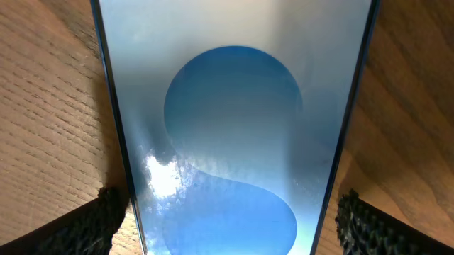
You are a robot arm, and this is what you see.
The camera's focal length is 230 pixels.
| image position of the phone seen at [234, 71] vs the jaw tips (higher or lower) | higher |
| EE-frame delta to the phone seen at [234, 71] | right by 3 mm, then up by 57 mm, then forward by 1 mm |
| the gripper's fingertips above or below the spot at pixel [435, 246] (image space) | above |
